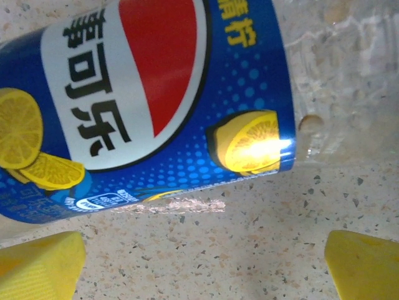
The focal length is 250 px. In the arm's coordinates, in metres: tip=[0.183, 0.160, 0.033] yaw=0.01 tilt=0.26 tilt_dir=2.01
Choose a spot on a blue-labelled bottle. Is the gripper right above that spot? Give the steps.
Blue-labelled bottle: pixel (156, 106)
Where the gripper would land: (209, 212)
Error right in the picture ≈ -0.005 m
Error up in the picture ≈ 0.053 m
Picture right, in the arm's axes = (cos(yaw), sin(yaw)) = (cos(0.01), sin(0.01)) = (1.000, 0.010)
Picture up, in the arm's axes = (-sin(yaw), cos(yaw)) = (-0.010, 1.000)
Move = error right × picture right + error up × picture up = -0.005 × (1.000, 0.010) + 0.053 × (-0.010, 1.000) = (-0.006, 0.053) m
New position = tip + move = (0.183, 0.160) + (-0.006, 0.053) = (0.177, 0.213) m
Length of the move = √((-0.006)² + 0.053²) = 0.053 m
Lined up (within 0.02 m)? 0.053 ≥ 0.02, so no
